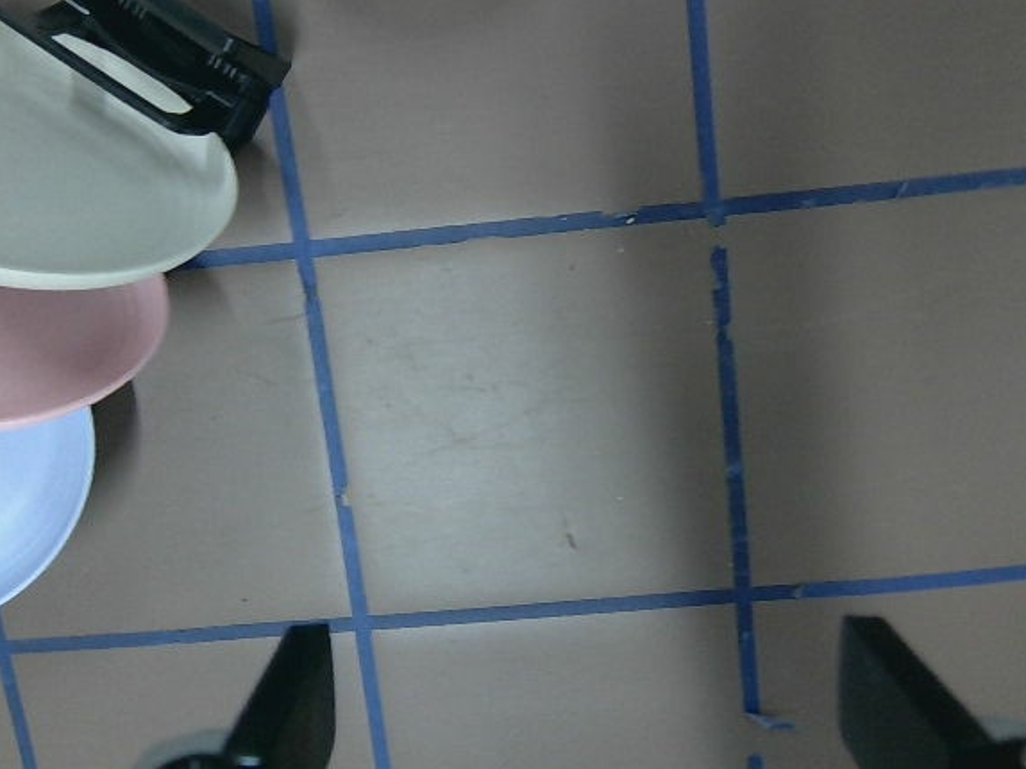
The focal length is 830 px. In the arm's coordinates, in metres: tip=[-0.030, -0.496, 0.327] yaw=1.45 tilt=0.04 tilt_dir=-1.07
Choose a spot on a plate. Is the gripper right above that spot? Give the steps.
Plate: at (67, 192)
Spot straight below the gripper: (555, 364)
Error right in the picture ≈ -0.235 m
Error up in the picture ≈ 0.101 m
Picture right, in the arm's axes = (cos(yaw), sin(yaw)) = (cos(1.45), sin(1.45)) = (0.121, 0.993)
Picture up, in the arm's axes = (-sin(yaw), cos(yaw)) = (-0.993, 0.121)
Move = error right × picture right + error up × picture up = -0.235 × (0.121, 0.993) + 0.101 × (-0.993, 0.121) = (-0.129, -0.221) m
New position = tip + move = (-0.030, -0.496) + (-0.129, -0.221) = (-0.159, -0.717) m
Length of the move = √((-0.129)² + (-0.221)²) = 0.256 m
Lined up (within 0.02 m)? 0.256 ≥ 0.02, so no
